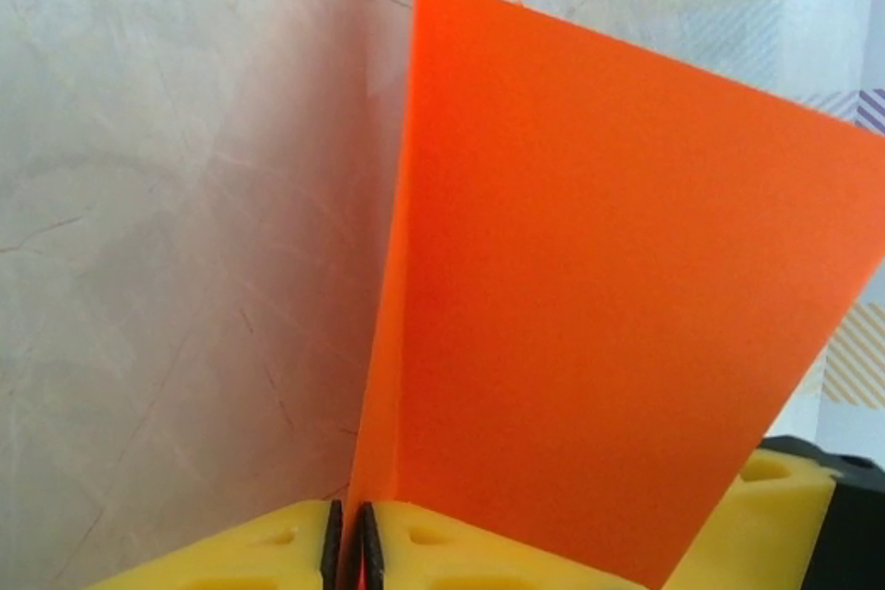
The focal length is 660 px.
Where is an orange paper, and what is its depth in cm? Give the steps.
Pixel: (635, 241)
Edges: (391, 246), (820, 349)
Size in the image = sqrt((820 - 391)^2 + (349 - 246)^2) = 441 px
Real size ≈ 7.1 cm
Depth = focal length * real size / size in the image = 660 * 7.1 / 441 = 10.6 cm
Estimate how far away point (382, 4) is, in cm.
11.2
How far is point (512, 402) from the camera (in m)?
0.111
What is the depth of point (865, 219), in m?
0.097
